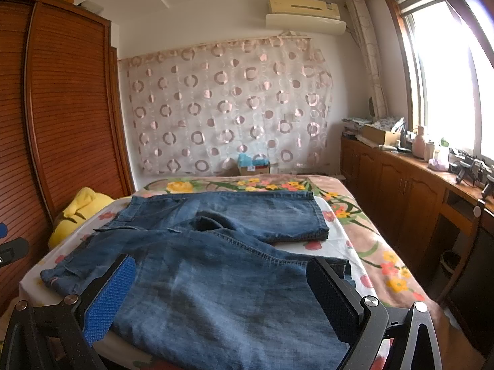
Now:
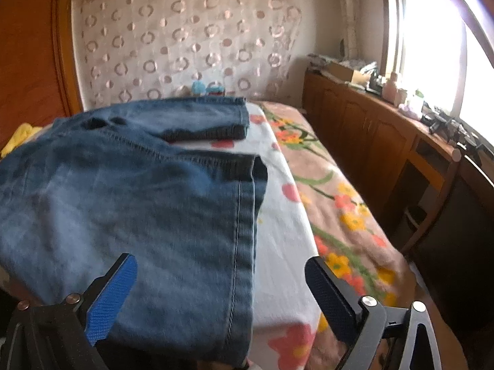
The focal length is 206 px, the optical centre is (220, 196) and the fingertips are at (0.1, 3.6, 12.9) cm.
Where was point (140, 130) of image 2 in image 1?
[250, 235]
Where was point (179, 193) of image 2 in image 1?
[306, 292]
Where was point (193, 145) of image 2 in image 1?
[293, 247]
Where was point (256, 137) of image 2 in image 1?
[333, 236]
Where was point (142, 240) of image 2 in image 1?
[286, 326]
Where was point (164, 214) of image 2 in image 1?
[300, 308]
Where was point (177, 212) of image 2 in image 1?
[308, 305]
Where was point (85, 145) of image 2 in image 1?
[207, 247]
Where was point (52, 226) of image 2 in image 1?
[207, 321]
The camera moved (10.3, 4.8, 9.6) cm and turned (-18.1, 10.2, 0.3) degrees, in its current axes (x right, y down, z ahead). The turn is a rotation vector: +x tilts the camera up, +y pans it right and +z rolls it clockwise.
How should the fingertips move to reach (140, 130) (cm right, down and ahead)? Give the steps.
Match in image 1: (250, 235)
Lens distortion: too large to triangulate
Depth: about 26.6 cm
Right of the camera: about -11.3 cm
Down from the camera: about -9.2 cm
From the fingertips = (right, down, depth) - fingertips = (-11.3, -9.2, 26.6) - (0.1, 3.6, 12.9) = (-11.4, -12.8, 13.7) cm
Is that point where the fingertips would close? no
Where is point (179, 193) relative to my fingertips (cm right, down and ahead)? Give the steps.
Match in image 1: (306, 292)
Lens distortion: too large to triangulate
Depth: about 17.9 cm
Right of the camera: about -3.7 cm
Down from the camera: about -0.2 cm
From the fingertips = (right, down, depth) - fingertips = (-3.7, -0.2, 17.9) - (0.1, 3.6, 12.9) = (-3.8, -3.8, 5.0) cm
Is that point where the fingertips would close? no
